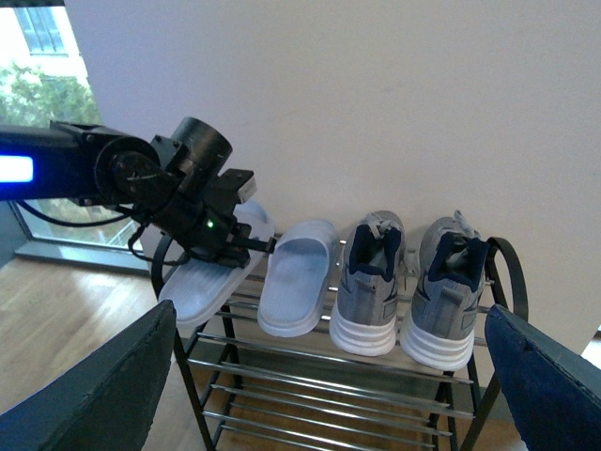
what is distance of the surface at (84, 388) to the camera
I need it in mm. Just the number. 67
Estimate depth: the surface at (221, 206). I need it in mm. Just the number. 416
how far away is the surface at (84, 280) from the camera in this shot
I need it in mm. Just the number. 1475
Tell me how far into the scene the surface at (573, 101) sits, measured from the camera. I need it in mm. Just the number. 488
